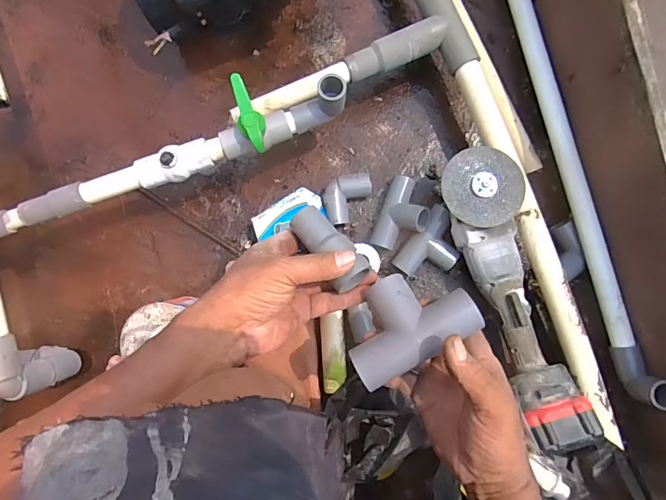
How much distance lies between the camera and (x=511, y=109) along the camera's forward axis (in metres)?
0.57

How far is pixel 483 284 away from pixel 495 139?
0.18 meters

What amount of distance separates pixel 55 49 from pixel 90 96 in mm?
92

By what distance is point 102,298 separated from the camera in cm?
62.9

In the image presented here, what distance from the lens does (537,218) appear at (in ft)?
1.72

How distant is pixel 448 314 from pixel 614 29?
35.6 centimetres

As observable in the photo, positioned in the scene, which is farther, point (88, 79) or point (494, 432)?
point (88, 79)

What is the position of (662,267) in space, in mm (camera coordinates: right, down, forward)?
(361, 19, 465)

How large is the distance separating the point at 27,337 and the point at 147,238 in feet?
0.77

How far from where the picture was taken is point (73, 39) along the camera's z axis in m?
0.64

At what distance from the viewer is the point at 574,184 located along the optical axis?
54.5 centimetres

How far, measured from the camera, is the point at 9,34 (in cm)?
63.8

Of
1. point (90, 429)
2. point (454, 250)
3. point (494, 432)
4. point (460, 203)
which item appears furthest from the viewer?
point (454, 250)

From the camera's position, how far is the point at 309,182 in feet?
2.02

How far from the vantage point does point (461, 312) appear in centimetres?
36.4

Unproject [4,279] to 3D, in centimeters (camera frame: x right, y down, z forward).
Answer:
(-47.7, 4.3, 61.7)

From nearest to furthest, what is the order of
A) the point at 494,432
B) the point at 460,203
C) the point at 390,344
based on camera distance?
the point at 494,432
the point at 390,344
the point at 460,203

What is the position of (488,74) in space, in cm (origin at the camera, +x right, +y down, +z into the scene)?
(20.9, -23.5, 56.9)

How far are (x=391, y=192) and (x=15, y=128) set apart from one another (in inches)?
22.50

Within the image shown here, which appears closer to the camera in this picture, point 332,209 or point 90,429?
point 90,429

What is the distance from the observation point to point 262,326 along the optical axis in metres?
0.35

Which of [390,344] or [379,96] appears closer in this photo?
[390,344]

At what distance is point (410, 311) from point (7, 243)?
60.1cm
